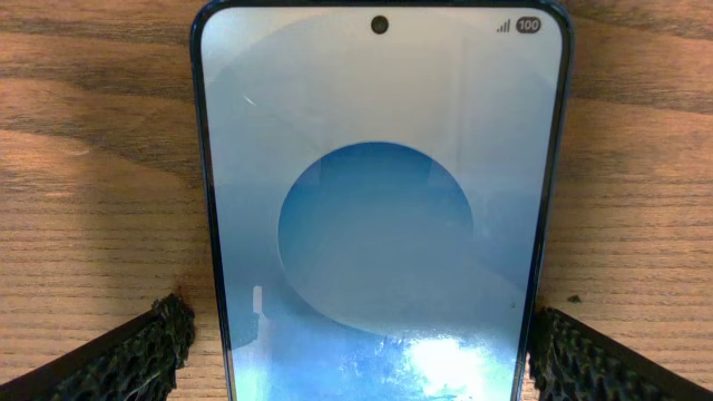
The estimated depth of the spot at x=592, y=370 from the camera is 0.074 meters.
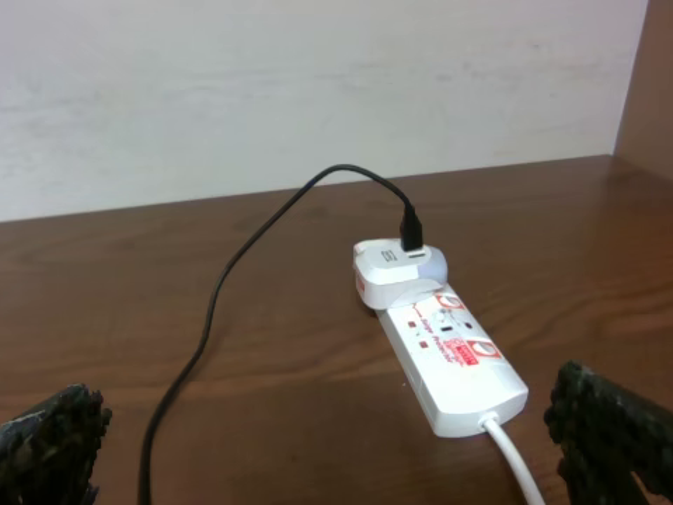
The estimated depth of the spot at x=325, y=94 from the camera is 0.572 meters.
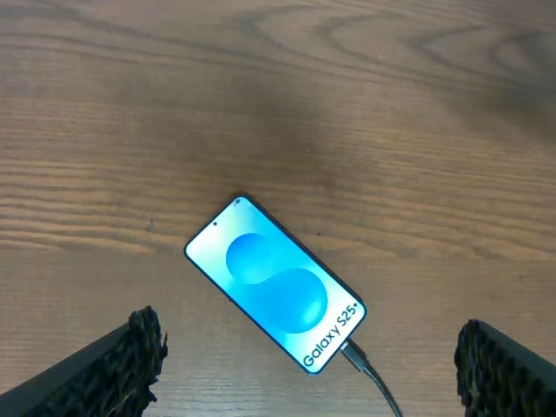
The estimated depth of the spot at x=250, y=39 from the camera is 0.408 meters.
